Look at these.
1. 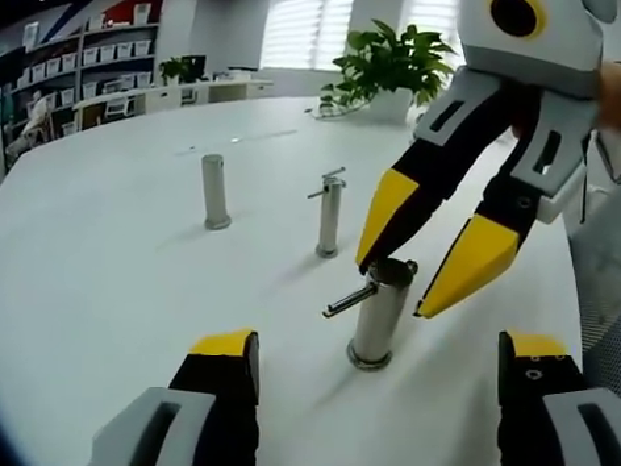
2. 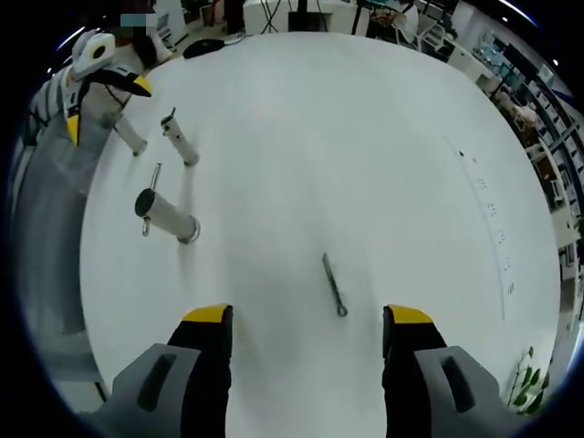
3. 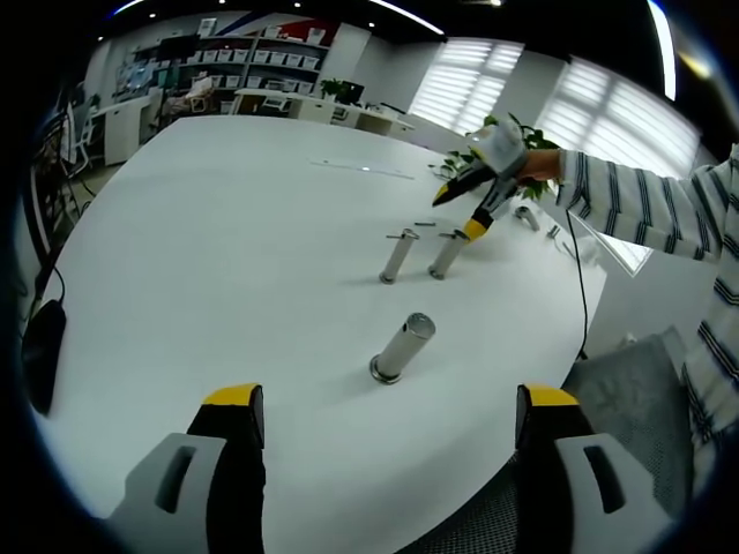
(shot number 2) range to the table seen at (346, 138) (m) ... 0.193
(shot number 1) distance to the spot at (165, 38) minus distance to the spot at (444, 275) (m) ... 3.434
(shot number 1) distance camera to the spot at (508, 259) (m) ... 0.088
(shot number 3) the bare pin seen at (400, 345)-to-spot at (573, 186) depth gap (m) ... 0.110
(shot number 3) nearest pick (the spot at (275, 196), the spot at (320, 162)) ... spot at (275, 196)
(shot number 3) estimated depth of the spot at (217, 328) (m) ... 0.153
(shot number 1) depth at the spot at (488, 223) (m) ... 0.091
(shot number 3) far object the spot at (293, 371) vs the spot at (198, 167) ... spot at (198, 167)
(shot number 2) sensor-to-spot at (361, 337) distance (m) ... 0.132
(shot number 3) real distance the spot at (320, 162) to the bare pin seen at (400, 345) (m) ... 0.467
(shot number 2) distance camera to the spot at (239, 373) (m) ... 0.117
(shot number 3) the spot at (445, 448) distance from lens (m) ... 0.151
